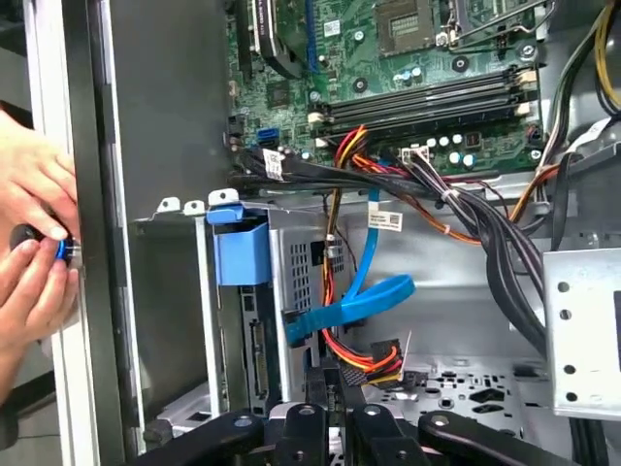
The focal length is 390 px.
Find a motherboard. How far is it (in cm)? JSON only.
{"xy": [320, 68], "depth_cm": 31.8}
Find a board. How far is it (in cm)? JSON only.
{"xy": [270, 101], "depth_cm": 33.4}
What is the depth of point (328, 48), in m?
0.315
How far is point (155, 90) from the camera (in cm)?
24.6
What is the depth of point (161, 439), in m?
0.197
